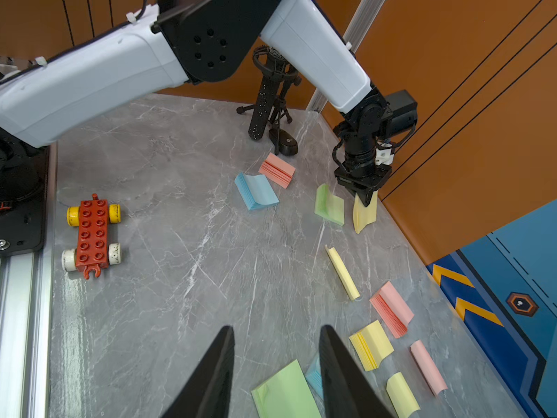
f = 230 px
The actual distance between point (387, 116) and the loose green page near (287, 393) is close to 41.3cm.
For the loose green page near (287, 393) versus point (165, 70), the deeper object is the loose green page near (287, 393).
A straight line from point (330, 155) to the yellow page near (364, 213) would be 21.9cm long.
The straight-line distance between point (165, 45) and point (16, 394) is 35.9cm.
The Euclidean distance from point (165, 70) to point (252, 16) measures 9.9cm.
